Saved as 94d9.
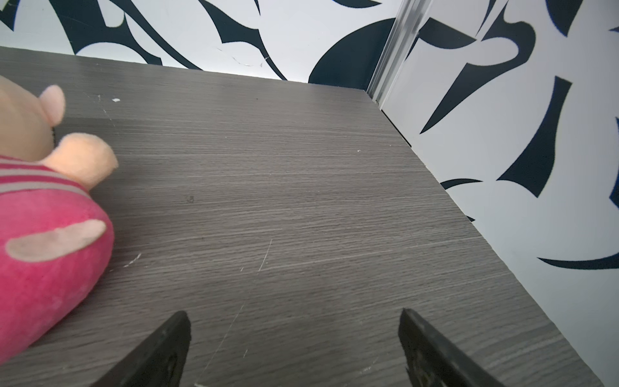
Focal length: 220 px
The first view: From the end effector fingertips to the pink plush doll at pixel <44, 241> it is 11.2 cm.
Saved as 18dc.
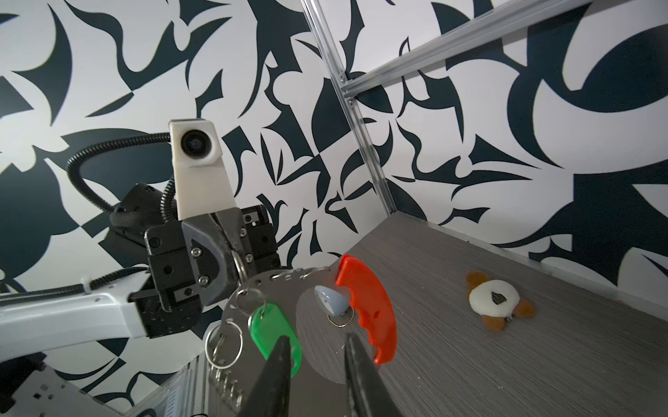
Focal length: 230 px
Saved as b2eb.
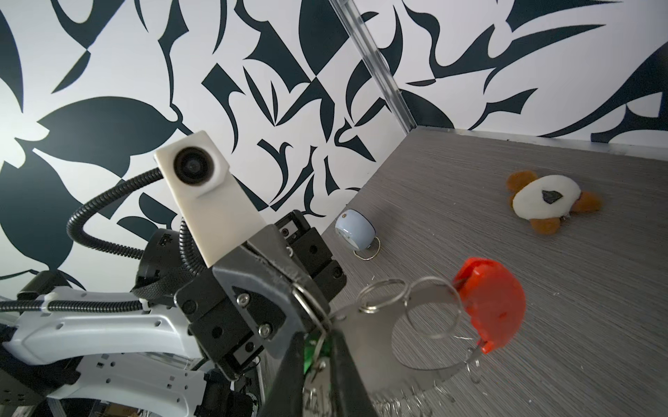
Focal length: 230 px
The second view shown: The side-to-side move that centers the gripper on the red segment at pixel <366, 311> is 2.7 cm to the right.
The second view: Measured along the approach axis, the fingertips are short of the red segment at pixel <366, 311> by 2.9 cm.
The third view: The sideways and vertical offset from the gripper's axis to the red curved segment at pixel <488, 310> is 7.6 cm to the right and 0.4 cm up.
